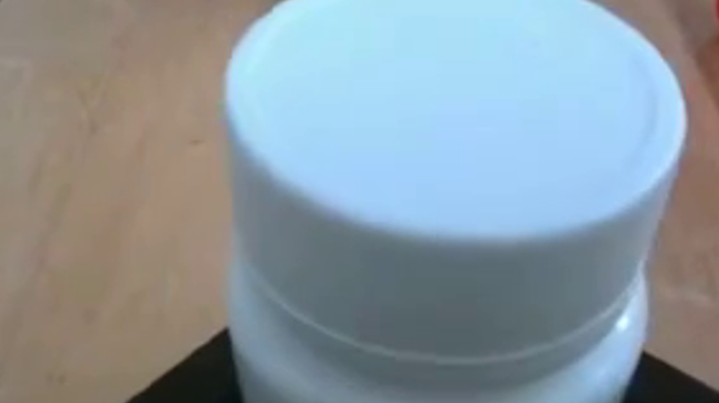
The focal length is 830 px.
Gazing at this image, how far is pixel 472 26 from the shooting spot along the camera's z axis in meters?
0.067

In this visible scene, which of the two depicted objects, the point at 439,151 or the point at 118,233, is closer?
the point at 439,151

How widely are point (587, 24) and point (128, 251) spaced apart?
9.9cm

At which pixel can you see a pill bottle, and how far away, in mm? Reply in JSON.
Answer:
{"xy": [444, 286], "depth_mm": 54}

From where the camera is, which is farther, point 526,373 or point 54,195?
point 54,195

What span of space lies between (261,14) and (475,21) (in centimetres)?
14.2

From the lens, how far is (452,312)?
56mm

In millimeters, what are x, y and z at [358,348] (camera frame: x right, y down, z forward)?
(0, 11, 60)

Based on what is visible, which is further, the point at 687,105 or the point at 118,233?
the point at 687,105

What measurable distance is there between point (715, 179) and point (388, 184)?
0.129m

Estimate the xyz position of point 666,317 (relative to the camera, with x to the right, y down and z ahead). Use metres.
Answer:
(0.051, 0.019, 0.138)

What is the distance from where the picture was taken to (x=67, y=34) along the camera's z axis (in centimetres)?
19.3

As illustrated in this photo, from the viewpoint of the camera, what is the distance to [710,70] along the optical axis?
0.627 feet

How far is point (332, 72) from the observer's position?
0.206ft

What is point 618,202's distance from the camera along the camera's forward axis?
54 millimetres

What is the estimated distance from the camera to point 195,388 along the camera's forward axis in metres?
0.083

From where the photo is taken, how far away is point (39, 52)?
0.188m

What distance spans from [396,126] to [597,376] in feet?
0.087
